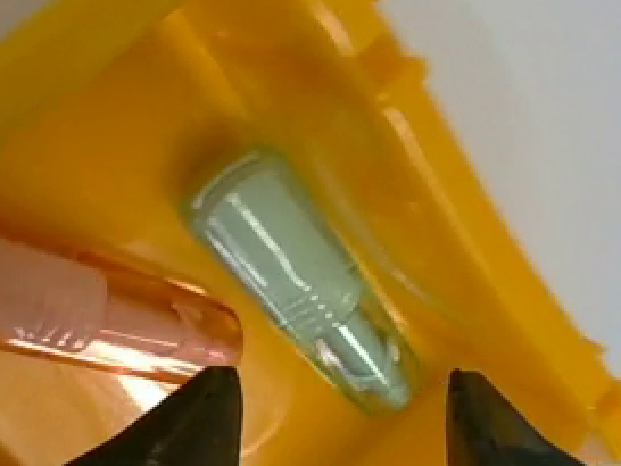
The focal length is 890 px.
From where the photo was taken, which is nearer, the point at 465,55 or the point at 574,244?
the point at 465,55

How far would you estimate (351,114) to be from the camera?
14.6 centimetres

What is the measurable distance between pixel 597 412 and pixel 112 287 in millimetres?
105

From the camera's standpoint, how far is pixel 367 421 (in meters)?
0.242

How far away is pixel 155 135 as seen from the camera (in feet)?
0.661

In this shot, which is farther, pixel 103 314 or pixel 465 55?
pixel 465 55

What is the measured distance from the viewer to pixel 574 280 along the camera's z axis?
0.267m

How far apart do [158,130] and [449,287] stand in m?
0.074

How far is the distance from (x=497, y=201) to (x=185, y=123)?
0.304ft

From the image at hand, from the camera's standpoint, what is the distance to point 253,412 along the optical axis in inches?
8.99

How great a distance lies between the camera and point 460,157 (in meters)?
0.146

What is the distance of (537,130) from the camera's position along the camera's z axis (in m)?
0.248

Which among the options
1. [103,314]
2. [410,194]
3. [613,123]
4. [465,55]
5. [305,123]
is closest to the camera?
[410,194]

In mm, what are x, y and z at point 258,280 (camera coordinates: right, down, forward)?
(-12, 11, 206)

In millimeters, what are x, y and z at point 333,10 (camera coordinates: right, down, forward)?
(3, -32, 129)

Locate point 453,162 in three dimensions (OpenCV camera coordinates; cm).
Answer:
(2.3, -1.2, 14.5)

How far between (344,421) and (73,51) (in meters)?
0.147

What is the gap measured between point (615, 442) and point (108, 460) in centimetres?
11.4

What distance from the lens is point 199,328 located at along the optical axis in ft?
0.683

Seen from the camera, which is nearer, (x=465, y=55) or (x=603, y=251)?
(x=465, y=55)

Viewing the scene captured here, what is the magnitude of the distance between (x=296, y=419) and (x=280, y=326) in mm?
32

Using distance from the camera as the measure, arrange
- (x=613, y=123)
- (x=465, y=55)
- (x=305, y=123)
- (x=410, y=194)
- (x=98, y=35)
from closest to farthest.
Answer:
(x=98, y=35), (x=410, y=194), (x=305, y=123), (x=465, y=55), (x=613, y=123)

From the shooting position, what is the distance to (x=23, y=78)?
0.385 feet
